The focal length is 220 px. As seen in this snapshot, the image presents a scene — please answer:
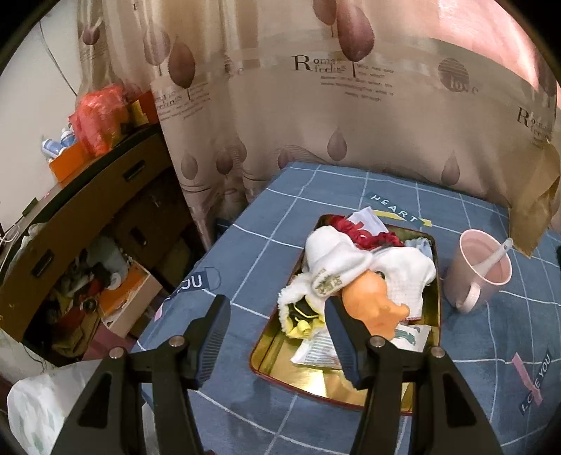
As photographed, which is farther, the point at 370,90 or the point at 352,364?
the point at 370,90

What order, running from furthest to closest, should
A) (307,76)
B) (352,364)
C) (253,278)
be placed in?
1. (307,76)
2. (253,278)
3. (352,364)

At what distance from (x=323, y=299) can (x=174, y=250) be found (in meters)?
0.854

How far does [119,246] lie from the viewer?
28.93 inches

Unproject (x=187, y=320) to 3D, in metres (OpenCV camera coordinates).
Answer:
(-0.121, 0.107, 0.258)

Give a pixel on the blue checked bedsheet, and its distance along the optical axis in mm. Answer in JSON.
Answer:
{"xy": [245, 245], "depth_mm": 346}

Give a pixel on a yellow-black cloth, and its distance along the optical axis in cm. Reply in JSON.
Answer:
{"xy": [302, 318], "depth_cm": 20.3}

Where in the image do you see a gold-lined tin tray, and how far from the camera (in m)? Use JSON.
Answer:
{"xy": [281, 361], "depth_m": 0.210}

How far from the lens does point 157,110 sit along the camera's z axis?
0.405 meters

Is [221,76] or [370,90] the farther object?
[221,76]

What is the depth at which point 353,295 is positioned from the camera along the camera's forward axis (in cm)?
18.6

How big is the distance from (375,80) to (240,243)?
0.414 metres

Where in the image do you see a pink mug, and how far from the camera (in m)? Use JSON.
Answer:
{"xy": [457, 278], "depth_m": 0.195}

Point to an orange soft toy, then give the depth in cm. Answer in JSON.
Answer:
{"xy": [372, 301], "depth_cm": 16.8}

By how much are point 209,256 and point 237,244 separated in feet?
0.166

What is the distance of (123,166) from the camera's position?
51.1 centimetres

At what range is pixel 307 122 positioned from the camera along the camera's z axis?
46.2 cm

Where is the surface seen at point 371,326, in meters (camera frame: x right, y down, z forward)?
(0.080, 0.072, 0.159)

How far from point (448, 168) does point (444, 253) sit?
9.27 inches

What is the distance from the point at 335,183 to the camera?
451mm

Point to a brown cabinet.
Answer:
(88,210)

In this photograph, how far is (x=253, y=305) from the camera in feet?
0.890

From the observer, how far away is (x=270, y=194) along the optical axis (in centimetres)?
43.9
